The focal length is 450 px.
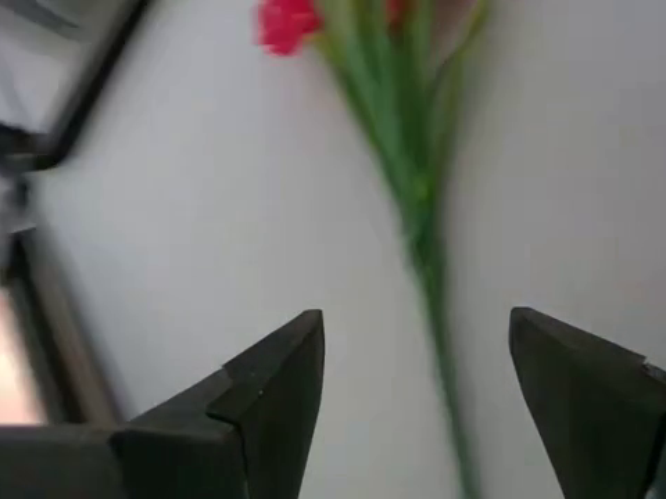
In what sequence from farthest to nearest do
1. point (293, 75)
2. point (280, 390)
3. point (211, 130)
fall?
point (211, 130)
point (293, 75)
point (280, 390)

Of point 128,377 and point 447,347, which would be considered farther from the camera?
point 128,377

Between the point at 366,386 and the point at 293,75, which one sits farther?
the point at 293,75

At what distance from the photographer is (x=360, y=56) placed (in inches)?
7.59

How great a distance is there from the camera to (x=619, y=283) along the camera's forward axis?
0.144 m

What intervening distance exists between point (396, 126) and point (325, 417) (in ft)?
0.431

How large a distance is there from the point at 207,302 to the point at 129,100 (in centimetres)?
17.9

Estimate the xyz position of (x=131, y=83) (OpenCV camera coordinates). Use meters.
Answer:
(-0.147, -0.122, 0.343)

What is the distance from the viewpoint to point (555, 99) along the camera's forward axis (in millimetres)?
165

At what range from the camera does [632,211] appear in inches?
5.70

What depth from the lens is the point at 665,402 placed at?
57mm

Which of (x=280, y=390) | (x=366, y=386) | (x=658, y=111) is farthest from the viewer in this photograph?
(x=366, y=386)

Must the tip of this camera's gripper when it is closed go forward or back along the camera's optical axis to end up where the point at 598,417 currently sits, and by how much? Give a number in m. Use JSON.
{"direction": "back", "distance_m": 0.041}

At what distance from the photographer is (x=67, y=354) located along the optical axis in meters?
0.322

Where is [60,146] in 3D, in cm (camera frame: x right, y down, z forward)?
(-21.2, -8.1, 37.1)

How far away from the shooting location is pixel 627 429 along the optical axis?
2.34 inches

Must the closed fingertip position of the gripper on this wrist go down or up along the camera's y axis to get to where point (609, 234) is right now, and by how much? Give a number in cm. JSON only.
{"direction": "up", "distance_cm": 2.5}

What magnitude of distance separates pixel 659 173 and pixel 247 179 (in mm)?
193

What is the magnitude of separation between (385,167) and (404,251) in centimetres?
3.7

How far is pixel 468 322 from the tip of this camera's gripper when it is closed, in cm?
7.3

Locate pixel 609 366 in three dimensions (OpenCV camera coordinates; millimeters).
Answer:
(45, 19, 68)

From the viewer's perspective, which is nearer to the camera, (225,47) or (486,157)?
(486,157)

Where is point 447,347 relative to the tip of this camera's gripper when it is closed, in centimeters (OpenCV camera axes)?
(2.6, 1.9, 6.7)

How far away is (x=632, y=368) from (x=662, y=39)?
13.9 cm

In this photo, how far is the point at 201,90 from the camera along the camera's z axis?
0.292 m

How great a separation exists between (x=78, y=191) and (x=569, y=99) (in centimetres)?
34.3

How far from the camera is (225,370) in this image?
7.5 cm
